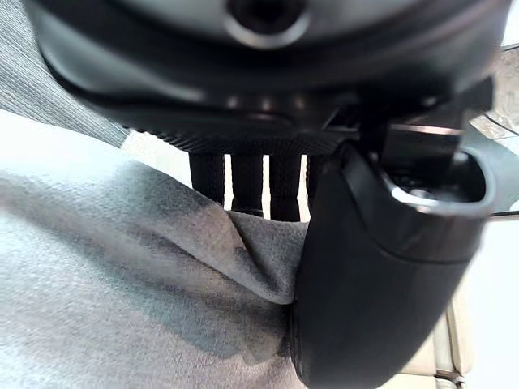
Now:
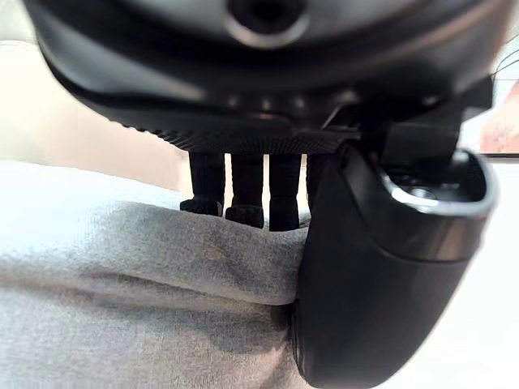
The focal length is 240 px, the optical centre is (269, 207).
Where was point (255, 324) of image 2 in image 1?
moved
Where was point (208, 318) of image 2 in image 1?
moved
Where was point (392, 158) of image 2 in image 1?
on the gripper
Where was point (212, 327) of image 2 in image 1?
moved
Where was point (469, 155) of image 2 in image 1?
on the gripper
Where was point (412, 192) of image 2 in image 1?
on the gripper
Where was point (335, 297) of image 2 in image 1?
on the gripper
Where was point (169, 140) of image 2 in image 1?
on the gripper
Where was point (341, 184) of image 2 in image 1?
on the gripper
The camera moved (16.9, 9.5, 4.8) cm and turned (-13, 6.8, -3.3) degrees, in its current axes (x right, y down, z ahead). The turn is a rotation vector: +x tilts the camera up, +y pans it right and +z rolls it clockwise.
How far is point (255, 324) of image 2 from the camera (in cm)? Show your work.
Match in image 1: it moved, so can't triangulate
Depth ≈ 8.1 cm
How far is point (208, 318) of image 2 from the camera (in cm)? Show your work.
Match in image 1: it moved, so can't triangulate
Depth ≈ 7.8 cm
